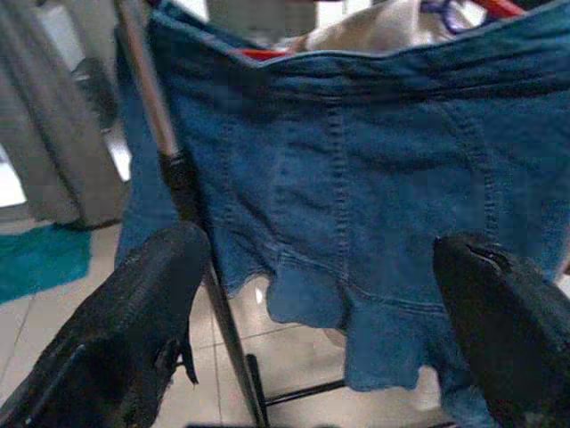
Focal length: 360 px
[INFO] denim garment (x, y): (355, 179)
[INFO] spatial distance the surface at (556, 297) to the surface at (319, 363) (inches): 36.1
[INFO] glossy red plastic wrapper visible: false
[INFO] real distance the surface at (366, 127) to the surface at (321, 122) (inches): 1.3
